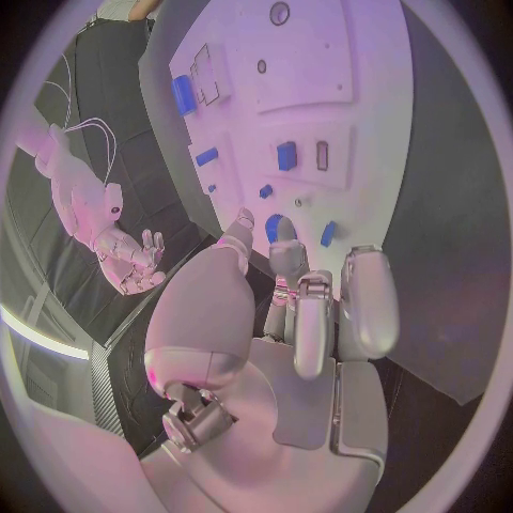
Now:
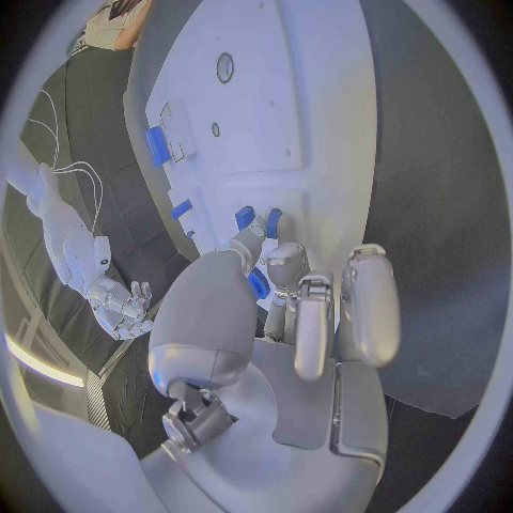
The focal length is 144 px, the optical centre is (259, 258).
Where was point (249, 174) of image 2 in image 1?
[294, 110]
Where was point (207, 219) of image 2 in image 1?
[235, 167]
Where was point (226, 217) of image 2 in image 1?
[259, 159]
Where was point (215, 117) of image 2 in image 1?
[263, 54]
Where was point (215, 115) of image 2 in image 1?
[263, 53]
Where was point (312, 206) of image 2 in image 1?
[358, 141]
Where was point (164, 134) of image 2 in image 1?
[192, 81]
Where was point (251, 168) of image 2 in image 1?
[299, 101]
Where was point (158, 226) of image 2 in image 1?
[169, 197]
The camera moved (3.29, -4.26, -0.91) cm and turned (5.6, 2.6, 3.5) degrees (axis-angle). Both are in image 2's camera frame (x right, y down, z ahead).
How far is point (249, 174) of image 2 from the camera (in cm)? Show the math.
Same point in image 1: (294, 110)
Lens distortion: too large to triangulate
Depth by eye ≈ 13.7 cm
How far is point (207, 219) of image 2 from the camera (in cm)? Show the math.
Same point in image 1: (235, 167)
Lens distortion: too large to triangulate
Depth by eye ≈ 24.3 cm
